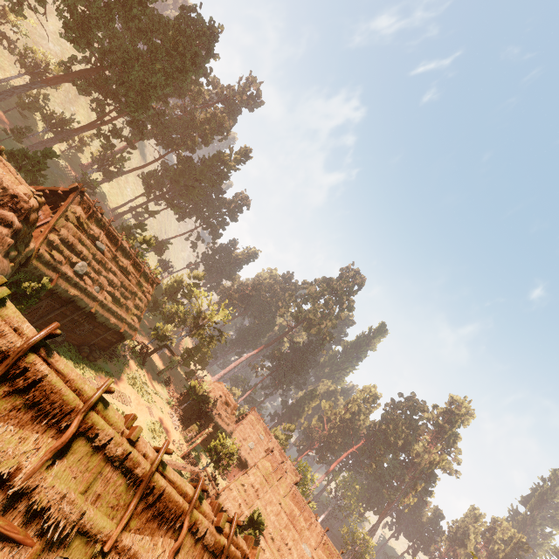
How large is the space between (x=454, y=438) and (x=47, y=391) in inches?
3888

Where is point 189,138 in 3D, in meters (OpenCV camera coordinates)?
(-18.15, -28.59, 56.66)

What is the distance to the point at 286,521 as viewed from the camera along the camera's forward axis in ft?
72.2

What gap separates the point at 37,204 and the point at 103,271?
9.05 metres

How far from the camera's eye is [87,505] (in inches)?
221

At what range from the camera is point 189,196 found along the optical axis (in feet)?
203

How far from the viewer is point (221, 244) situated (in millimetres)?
79625

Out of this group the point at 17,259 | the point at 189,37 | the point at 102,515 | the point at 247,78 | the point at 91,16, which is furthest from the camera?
the point at 247,78

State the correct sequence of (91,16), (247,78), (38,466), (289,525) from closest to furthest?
(38,466), (289,525), (91,16), (247,78)

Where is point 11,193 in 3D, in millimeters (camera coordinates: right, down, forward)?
(-11120, -3574, 11609)

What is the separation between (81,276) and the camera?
19.9 meters

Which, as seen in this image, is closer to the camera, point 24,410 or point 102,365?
point 24,410

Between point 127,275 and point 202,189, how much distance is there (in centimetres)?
4293

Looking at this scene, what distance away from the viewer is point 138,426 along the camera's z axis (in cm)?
667

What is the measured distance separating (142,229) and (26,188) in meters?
34.1

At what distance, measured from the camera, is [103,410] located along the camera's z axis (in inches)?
246

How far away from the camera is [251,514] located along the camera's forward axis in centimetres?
1912

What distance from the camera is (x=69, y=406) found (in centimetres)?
568

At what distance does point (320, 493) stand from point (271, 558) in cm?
6975

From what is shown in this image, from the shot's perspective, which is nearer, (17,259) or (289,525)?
(17,259)

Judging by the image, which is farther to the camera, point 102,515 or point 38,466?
point 102,515

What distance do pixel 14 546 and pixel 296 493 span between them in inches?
974

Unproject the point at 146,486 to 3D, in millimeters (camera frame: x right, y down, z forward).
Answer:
(-3140, 4891, 6590)
